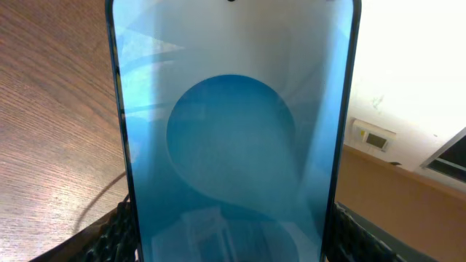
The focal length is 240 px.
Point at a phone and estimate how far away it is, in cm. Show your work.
Location: (234, 66)
Edge pixels: (121, 131), (342, 131)
Apparent span = 342 − 121 = 221 px
Physical span ≈ 7.5 cm
Distance from the camera = focal length × physical span / apparent span = 240 × 7.5 / 221 = 8.1 cm
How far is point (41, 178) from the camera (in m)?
0.220
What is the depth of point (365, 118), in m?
0.722
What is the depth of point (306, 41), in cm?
7.3
